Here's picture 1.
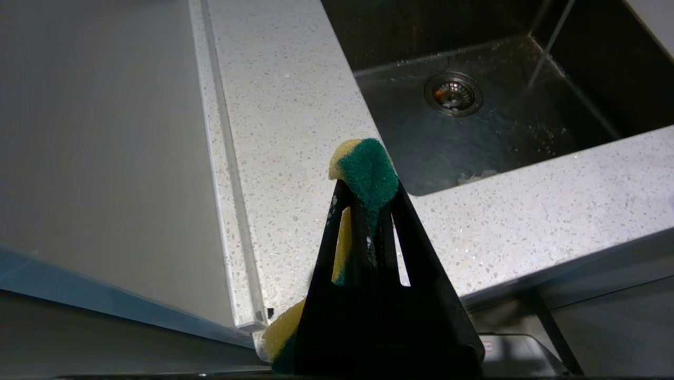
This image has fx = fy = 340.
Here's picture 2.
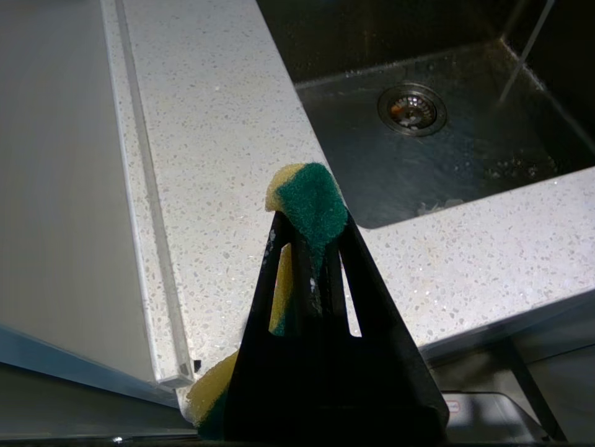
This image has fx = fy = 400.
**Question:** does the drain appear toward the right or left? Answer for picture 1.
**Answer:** right

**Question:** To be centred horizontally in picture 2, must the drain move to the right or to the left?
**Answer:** left

